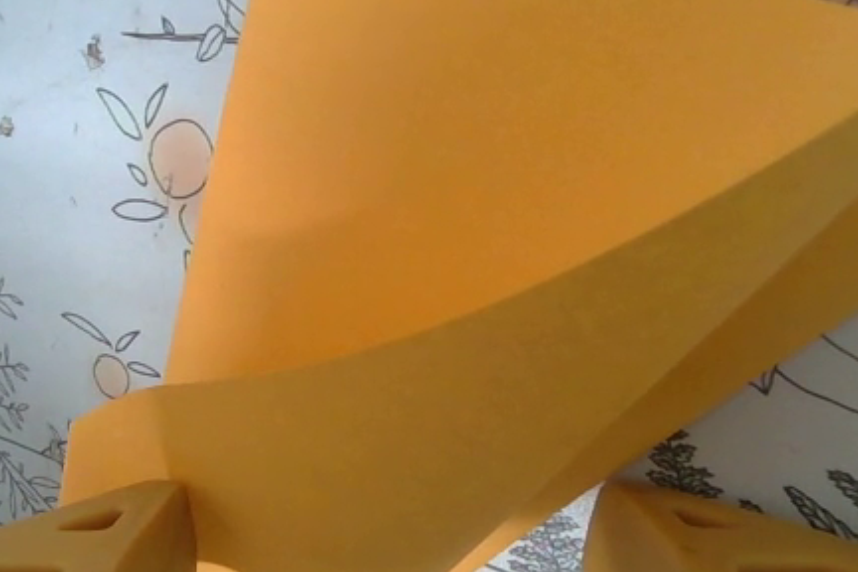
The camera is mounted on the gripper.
The paper at (400,424) is how far from the camera? Roughly is fine. Reply in plain English.
Answer: Maybe 4 inches.
The paper at (400,424): does the gripper go up or down in its camera picture to point straight at it? Reply in plain English.
Answer: Camera frame says up.
